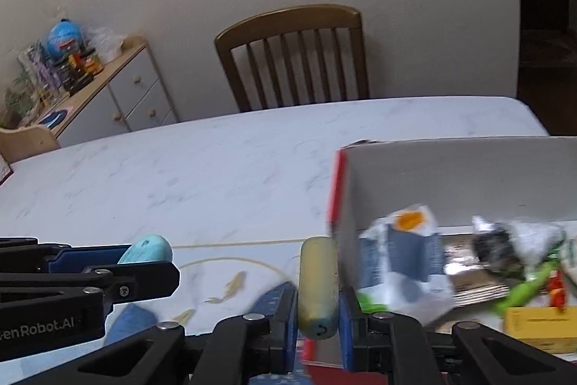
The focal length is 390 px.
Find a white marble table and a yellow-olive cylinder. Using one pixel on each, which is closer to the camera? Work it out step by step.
White marble table: at (215, 168), depth: about 56.4 cm
Yellow-olive cylinder: at (317, 286), depth: about 14.2 cm
Depths: 14.2 < 56.4
Answer: yellow-olive cylinder
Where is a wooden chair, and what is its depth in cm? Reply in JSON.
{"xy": [292, 56], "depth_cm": 116.8}
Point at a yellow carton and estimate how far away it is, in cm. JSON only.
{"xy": [543, 323], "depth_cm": 26.3}
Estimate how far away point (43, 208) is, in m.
0.600
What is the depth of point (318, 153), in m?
0.538
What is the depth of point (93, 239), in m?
0.502
